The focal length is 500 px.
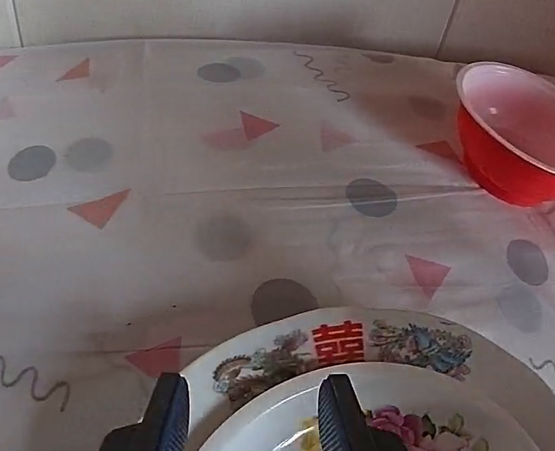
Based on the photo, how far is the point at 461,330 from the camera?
0.20m

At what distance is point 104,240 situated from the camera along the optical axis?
0.24 metres

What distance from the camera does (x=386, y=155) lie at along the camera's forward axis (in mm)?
316

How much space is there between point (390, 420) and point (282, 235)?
113mm

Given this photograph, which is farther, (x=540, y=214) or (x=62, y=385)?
(x=540, y=214)

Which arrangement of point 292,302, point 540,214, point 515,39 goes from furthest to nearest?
point 515,39, point 540,214, point 292,302

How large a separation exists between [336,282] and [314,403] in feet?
0.26

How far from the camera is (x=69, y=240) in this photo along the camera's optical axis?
9.40 inches

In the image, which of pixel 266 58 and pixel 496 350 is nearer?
pixel 496 350

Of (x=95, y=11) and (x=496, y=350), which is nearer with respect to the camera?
(x=496, y=350)

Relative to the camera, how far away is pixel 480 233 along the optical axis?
28.1cm

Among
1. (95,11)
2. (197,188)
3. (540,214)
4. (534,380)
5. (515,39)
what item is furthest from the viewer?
(515,39)

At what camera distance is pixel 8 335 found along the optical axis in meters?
0.20

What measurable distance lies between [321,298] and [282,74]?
19.2cm

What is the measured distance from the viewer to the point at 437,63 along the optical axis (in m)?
0.41

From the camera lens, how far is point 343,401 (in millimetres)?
104

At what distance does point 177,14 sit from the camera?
376 mm

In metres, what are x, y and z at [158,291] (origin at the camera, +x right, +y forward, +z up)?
(-0.056, 0.228, -0.031)

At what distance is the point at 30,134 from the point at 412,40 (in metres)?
0.35

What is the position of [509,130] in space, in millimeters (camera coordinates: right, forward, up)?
(174, 341, 73)

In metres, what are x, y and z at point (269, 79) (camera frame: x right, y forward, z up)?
(-0.005, 0.350, 0.105)

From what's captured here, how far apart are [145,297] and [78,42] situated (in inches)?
9.66

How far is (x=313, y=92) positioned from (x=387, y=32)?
148 millimetres
